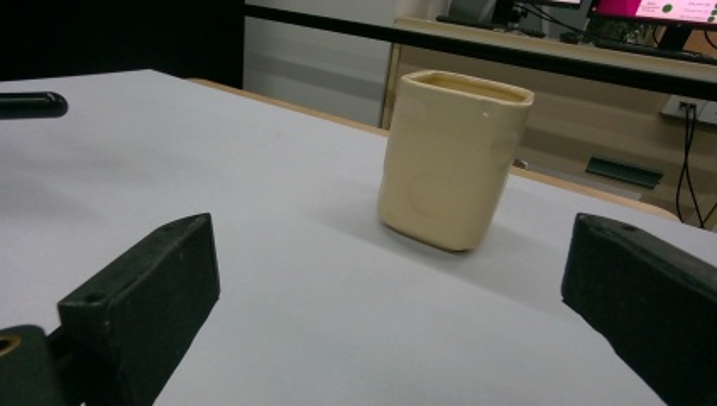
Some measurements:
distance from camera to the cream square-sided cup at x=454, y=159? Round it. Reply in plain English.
9 inches from the camera.
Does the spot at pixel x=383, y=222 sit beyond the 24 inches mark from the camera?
No.
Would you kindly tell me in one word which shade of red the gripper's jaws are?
Black
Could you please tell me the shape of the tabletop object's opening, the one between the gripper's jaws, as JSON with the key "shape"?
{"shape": "rounded square"}
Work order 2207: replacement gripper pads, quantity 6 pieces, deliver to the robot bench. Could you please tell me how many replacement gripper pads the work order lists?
The work order lists 6 pieces.
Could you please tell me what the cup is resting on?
The cup is on a white tabletop.
